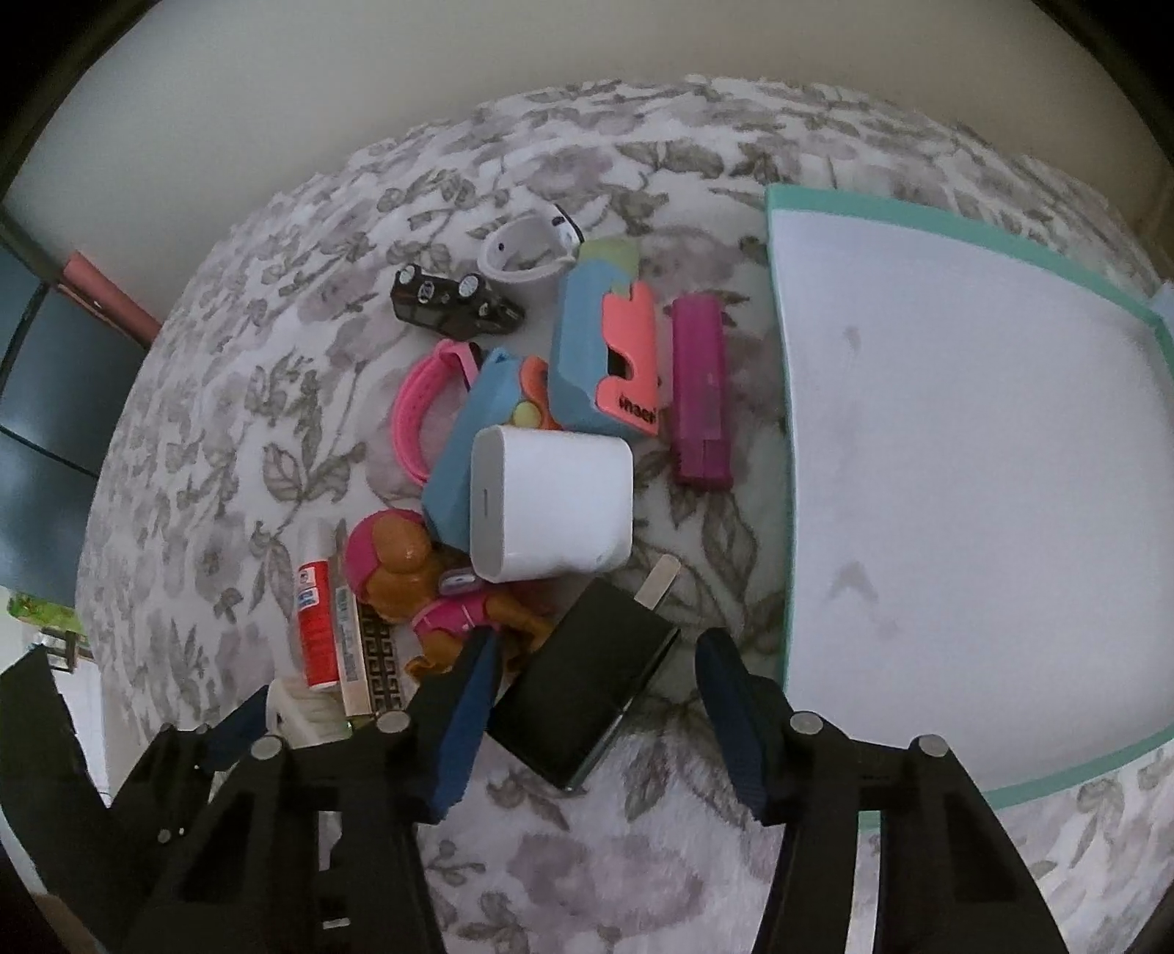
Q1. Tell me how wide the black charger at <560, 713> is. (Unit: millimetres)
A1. 26 millimetres.

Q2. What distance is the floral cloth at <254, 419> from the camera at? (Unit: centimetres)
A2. 22.9 centimetres.

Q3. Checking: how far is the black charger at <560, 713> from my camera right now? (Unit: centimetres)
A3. 10.1 centimetres.

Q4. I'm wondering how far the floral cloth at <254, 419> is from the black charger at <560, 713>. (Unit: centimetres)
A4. 27.3 centimetres.

